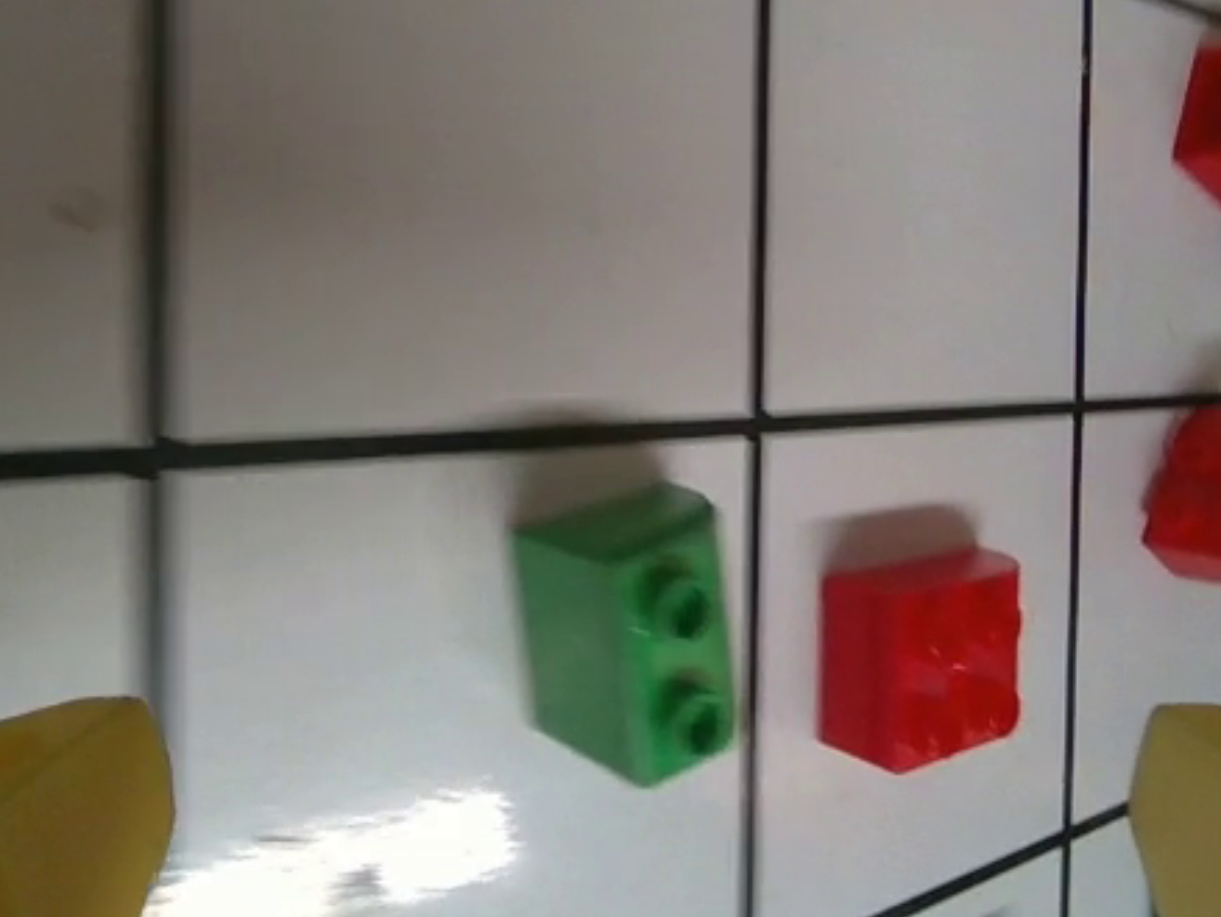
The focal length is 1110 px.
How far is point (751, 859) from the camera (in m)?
0.196
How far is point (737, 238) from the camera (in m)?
0.190
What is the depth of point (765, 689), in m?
0.197
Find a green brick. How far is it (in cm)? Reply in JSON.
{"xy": [623, 586], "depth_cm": 14.4}
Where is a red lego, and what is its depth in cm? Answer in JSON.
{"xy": [921, 634], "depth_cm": 19.4}
